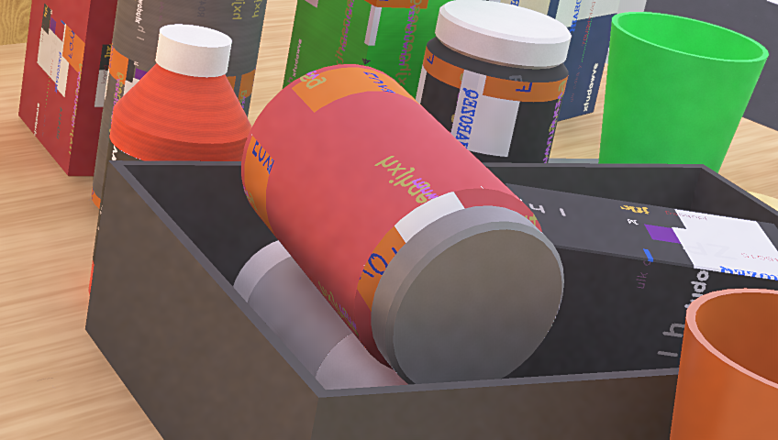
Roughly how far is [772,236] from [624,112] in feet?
0.806

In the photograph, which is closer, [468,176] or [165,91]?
[468,176]

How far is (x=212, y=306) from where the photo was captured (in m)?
0.634

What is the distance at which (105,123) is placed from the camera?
2.783 ft

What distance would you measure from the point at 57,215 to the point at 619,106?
1.067ft

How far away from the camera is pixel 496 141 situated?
2.771ft

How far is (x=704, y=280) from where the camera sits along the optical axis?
720 mm

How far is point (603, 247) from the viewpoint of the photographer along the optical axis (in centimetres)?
71.7

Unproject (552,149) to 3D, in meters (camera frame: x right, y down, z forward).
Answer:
(0.099, -0.043, 1.101)

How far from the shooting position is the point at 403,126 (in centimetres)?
65.1

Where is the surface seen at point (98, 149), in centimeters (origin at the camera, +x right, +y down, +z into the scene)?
(-13.8, -3.3, 85.9)

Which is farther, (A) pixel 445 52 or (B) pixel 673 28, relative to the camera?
(B) pixel 673 28

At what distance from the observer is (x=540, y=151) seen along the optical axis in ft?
2.821

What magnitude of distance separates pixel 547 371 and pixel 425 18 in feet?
0.785

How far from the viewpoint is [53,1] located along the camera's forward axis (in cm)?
92.2

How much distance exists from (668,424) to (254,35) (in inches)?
11.74

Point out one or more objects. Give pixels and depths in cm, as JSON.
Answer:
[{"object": "jar", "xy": [401, 227], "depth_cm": 60.8}]

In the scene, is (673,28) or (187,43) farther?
(673,28)
